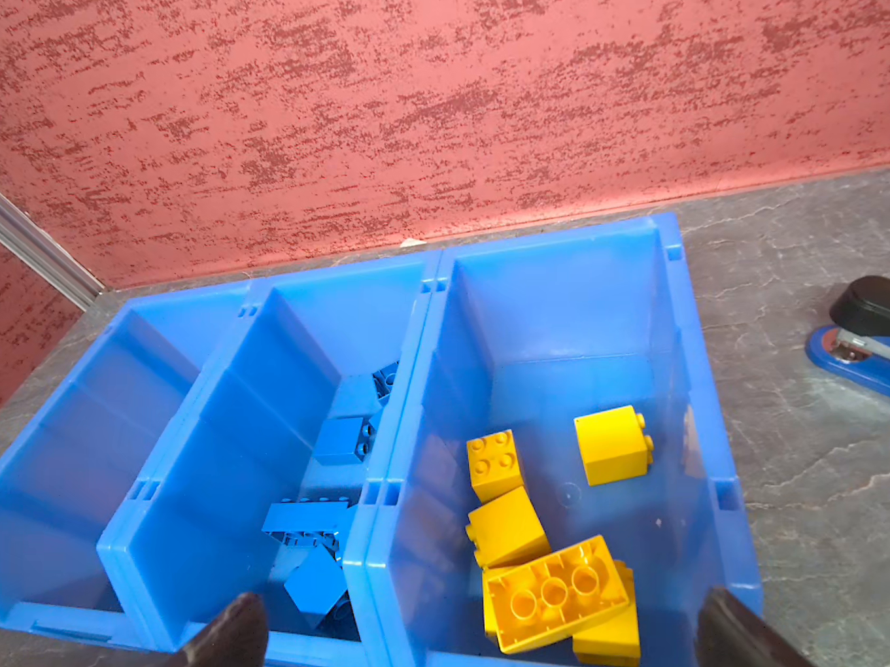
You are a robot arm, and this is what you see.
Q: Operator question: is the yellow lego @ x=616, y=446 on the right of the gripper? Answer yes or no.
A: Yes
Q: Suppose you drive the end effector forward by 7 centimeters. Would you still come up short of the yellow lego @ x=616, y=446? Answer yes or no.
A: Yes
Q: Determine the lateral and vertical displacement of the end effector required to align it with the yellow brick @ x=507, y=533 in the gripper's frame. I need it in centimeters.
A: right 1.7 / down 10.9
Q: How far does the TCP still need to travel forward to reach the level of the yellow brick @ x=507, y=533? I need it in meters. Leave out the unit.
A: 0.131
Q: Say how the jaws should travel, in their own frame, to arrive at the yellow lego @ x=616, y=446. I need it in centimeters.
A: right 8.6 / down 7.4 / forward 16.5
